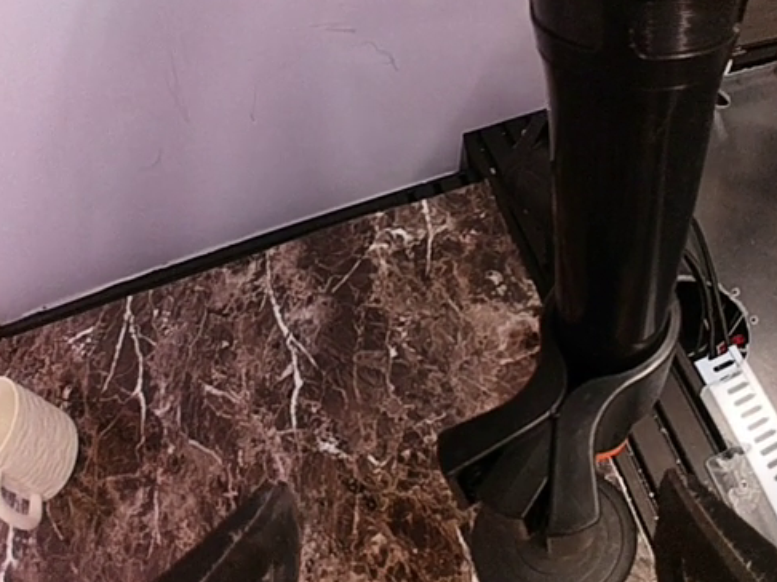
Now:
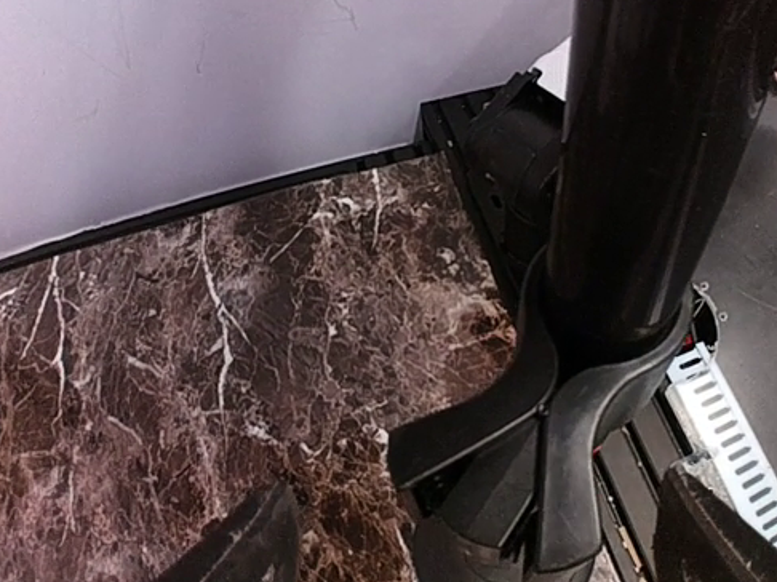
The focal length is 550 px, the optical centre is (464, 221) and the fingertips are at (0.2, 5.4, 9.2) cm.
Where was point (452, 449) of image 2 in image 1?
[484, 445]
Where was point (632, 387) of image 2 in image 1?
[629, 392]
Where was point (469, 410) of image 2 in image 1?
[497, 415]
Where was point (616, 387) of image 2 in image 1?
[614, 393]
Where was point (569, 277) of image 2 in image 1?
[571, 310]
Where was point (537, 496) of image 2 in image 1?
[550, 478]
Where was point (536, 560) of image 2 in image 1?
[548, 526]
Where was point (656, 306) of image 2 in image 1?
[646, 326]
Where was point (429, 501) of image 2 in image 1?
[470, 486]
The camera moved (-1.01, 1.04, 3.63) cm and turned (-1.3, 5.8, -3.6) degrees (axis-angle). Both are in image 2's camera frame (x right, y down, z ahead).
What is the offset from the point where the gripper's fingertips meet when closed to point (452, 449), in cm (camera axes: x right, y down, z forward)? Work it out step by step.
In image 1: (484, 445)
Lens distortion: small
Without the rotation = (484, 445) rotated by (1.3, -5.8, 3.6) degrees = (415, 430)
Disparity in x = 415 − 452 = -37 px
Pixels from centre = 415 − 464 = -49 px
Depth = (focal length × move right − pixels from centre × move ahead) / disparity = (550 × (-1.01) − (-49) × 3.63) / (-37) = (-555.5 − (-177.87)) / (-37) = -377.63 / (-37) = 10.2 cm
Right of the camera ≈ -0.2 cm
Down from the camera ≈ 4.5 cm
From the fingertips = (right, down, depth) − fingertips = (-0.2, 4.5, 10.2) − (0.2, 5.4, 9.2) = (-0.4, -0.9, 1.0) cm
Between the fingers? maybe
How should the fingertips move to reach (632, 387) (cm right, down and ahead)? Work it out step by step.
In image 1: (629, 392)
Lens distortion: large, but it has little effect on this depth
Without the rotation = (629, 392) rotated by (1.3, -5.8, 3.6) degrees = (559, 383)
Disparity in x = 559 − 632 = -73 px
Pixels from centre = 559 − 464 = 95 px
Depth = (focal length × move right − pixels from centre × move ahead) / disparity = (550 × (-1.01) − 95 × 3.63) / (-73) = (-555.5 − 344.85) / (-73) = -900.35 / (-73) = 12.3 cm
Right of the camera ≈ 4.0 cm
Down from the camera ≈ 4.0 cm
From the fingertips = (right, down, depth) − fingertips = (4.0, 4.0, 12.3) − (0.2, 5.4, 9.2) = (3.8, -1.4, 3.1) cm
Between the fingers? no
